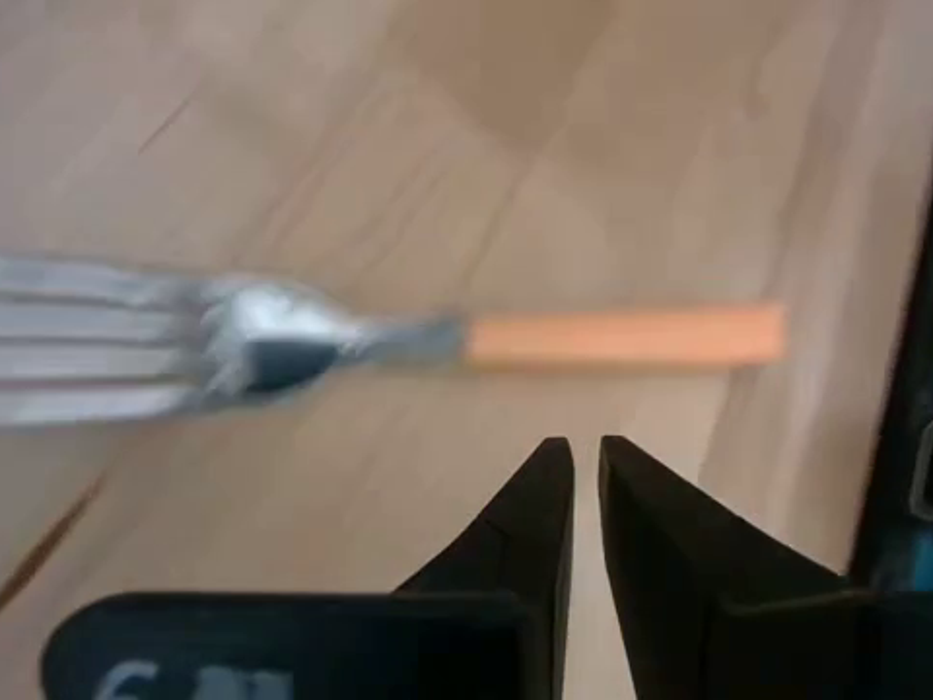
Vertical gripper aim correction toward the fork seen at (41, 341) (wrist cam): Up.
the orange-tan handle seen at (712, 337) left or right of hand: Right.
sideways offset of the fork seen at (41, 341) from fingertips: Left: 8.9 centimeters.
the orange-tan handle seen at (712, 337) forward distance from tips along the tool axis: 8.0 centimeters.
